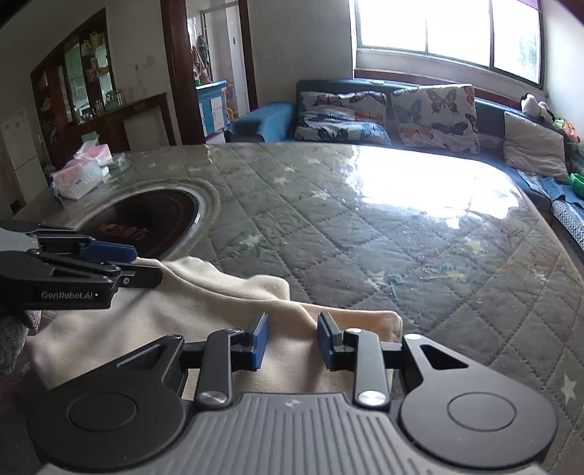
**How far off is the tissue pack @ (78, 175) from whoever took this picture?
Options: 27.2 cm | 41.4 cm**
41.4 cm

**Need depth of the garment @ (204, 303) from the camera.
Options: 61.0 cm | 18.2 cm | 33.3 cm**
18.2 cm

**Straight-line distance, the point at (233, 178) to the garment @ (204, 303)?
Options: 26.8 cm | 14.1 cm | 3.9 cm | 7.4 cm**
26.8 cm

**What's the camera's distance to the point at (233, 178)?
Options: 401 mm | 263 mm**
401 mm

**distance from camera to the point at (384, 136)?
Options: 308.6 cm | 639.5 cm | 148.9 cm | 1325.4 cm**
148.9 cm

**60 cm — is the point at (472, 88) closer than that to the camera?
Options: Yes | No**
No

